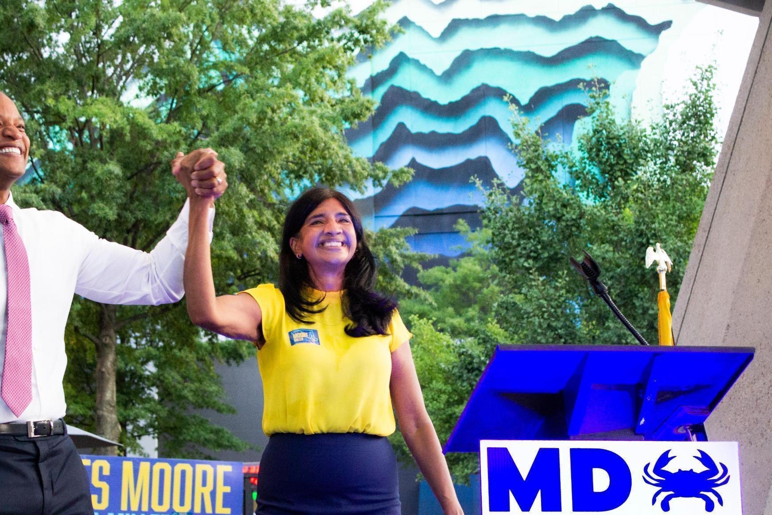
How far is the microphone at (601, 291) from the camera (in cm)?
350.2
